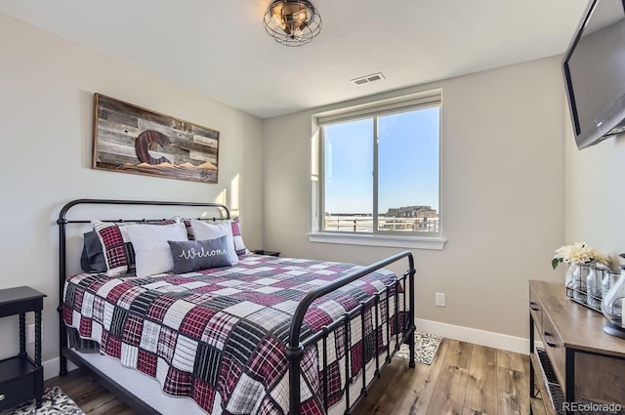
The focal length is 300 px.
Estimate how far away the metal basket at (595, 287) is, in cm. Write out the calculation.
Endpoints: (566, 276), (621, 276)
True size ≈ 24.6 cm
Apparent size = 621 − 566 = 55 px
Depth = focal length × true size / apparent size = 300 × 24.6 / 55 = 134.2 cm
